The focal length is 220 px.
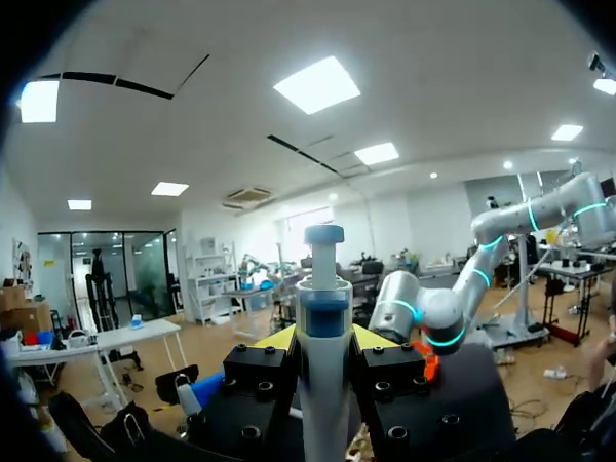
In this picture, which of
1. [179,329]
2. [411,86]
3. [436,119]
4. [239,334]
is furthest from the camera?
[239,334]

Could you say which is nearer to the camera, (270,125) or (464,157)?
(270,125)

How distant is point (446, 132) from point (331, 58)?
2.121 meters

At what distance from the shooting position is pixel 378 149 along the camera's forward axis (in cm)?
294.6

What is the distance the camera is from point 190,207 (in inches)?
178.86

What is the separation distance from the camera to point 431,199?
470.1 cm

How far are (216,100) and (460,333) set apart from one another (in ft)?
7.262

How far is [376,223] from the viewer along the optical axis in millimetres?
5357

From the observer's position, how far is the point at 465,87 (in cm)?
141.2

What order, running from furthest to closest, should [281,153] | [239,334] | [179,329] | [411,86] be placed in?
[239,334] → [281,153] → [411,86] → [179,329]

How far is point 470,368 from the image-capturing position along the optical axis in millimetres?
466

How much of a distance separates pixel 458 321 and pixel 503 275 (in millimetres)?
4888

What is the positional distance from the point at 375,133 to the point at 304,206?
10.881ft

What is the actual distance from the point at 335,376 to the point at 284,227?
261.72 inches

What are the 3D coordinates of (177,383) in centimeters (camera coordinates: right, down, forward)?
(-77.5, 84.5, 84.9)

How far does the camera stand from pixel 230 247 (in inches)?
206.84

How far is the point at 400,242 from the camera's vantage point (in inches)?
196.81

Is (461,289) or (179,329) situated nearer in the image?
(461,289)

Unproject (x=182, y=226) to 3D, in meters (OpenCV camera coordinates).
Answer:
(-2.833, -0.145, 4.332)

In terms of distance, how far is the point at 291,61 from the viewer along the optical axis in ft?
4.289

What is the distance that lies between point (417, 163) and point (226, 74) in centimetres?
336.0

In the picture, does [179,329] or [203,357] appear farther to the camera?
[203,357]

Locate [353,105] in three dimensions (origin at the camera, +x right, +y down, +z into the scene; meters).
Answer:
(0.446, -1.311, 1.953)
